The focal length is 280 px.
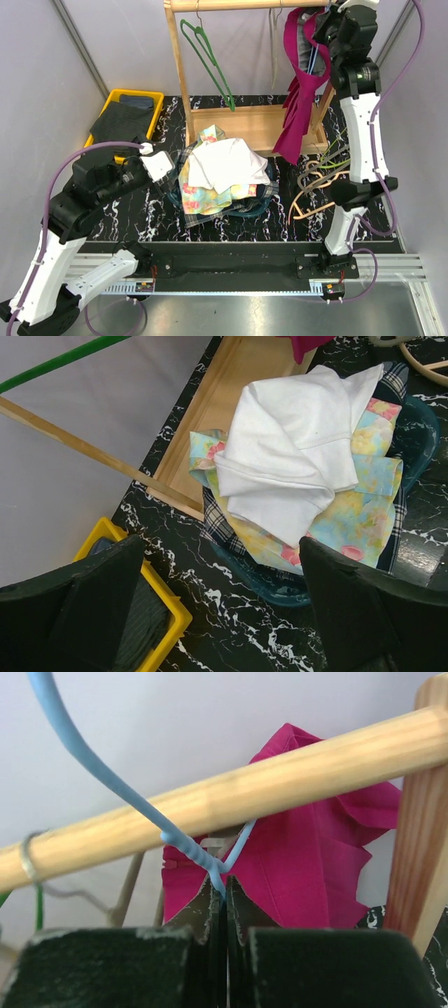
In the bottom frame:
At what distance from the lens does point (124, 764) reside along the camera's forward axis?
0.386m

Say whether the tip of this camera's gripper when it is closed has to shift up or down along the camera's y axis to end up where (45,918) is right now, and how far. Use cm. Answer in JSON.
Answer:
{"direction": "down", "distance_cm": 16.8}

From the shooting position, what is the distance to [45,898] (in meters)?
0.617

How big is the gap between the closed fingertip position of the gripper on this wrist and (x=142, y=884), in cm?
47.1

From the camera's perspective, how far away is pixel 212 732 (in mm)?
358

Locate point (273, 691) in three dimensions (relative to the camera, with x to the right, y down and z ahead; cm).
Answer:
(5.6, -18.0, 32.5)

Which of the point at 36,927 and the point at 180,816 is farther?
the point at 36,927

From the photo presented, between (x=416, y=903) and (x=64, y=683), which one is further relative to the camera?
(x=64, y=683)

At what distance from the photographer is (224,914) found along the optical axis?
0.096 meters

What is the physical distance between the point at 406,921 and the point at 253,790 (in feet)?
0.647

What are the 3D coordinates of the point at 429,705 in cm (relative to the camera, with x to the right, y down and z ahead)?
(9.1, -6.2, 12.2)

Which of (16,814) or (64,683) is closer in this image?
(64,683)

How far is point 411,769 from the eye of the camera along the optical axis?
12.9 cm

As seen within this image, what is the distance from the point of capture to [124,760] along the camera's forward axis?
0.382 metres

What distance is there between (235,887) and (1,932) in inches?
34.93

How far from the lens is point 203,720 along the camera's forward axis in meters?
0.347

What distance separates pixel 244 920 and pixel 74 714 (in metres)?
0.371

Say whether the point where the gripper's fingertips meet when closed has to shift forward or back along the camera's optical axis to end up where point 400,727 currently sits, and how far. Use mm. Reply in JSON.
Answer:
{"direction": "back", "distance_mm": 28}

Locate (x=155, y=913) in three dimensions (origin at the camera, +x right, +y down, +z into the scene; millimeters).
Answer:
(-171, 170, 658)

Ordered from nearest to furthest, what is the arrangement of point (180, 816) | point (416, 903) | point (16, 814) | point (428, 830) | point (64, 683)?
point (180, 816)
point (428, 830)
point (416, 903)
point (64, 683)
point (16, 814)

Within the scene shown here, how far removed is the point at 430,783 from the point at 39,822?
0.527 metres

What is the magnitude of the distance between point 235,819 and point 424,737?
92 millimetres

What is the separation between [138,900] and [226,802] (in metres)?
0.551

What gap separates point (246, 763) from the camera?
389mm

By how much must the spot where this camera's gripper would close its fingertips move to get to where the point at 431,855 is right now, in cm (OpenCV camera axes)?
(12.8, -1.2, 1.8)

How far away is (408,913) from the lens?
0.226 meters

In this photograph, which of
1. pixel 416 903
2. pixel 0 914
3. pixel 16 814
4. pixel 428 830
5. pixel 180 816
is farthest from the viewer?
pixel 0 914
